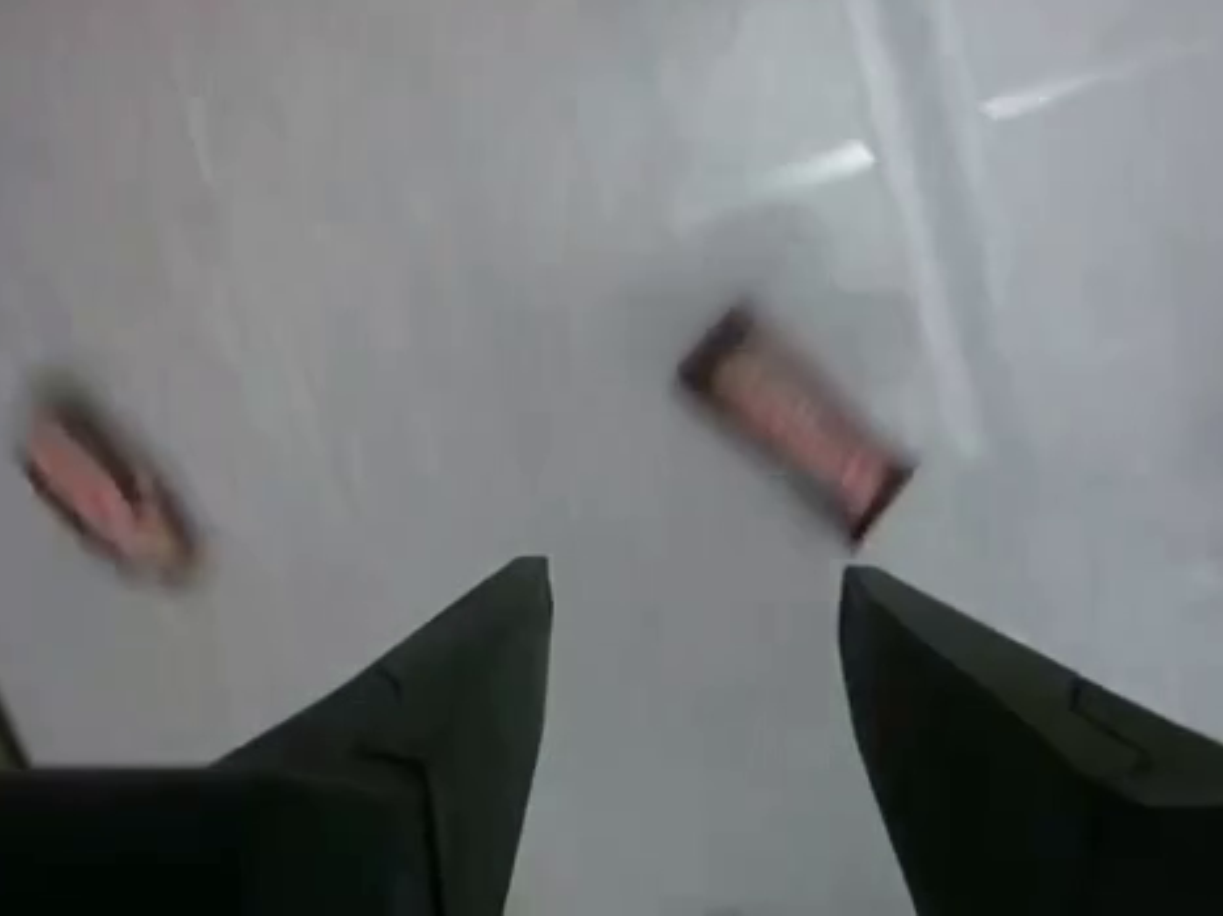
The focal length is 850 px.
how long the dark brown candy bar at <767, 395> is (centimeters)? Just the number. 8.4
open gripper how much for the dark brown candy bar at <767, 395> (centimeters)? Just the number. 2.9
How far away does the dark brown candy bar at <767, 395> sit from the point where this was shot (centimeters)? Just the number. 28.1
